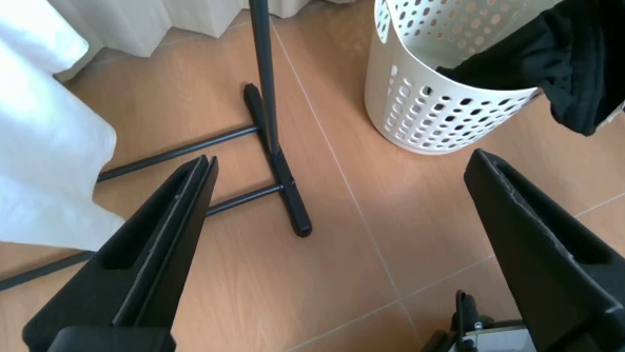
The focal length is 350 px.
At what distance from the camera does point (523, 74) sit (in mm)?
579

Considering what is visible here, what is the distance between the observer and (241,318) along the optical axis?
715mm

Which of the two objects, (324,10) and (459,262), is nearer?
(459,262)

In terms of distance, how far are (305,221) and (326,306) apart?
0.603ft

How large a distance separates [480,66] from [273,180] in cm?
49.8

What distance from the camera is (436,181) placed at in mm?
845

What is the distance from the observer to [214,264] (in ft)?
2.462

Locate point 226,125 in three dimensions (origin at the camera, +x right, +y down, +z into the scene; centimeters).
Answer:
(-21.6, -12.6, 86.7)

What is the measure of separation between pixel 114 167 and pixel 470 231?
2.770 ft

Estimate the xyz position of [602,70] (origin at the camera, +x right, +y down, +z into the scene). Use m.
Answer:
(0.460, -0.168, 0.545)

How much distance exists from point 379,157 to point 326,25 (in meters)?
0.434

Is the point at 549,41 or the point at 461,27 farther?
the point at 461,27

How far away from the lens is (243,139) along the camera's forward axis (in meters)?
0.856

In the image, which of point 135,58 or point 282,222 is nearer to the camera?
point 282,222

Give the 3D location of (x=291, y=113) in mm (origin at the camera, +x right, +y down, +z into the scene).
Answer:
(-55, -162, 892)

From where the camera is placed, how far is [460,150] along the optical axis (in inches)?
34.70

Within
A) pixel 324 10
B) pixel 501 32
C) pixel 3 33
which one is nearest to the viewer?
pixel 3 33

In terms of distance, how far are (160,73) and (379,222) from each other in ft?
2.231

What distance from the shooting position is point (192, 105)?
883 millimetres

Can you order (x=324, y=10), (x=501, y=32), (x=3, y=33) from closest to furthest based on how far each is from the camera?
(x=3, y=33) < (x=501, y=32) < (x=324, y=10)

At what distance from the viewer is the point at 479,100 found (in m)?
0.582

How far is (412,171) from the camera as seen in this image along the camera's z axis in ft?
2.796

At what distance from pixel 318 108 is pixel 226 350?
59.9cm
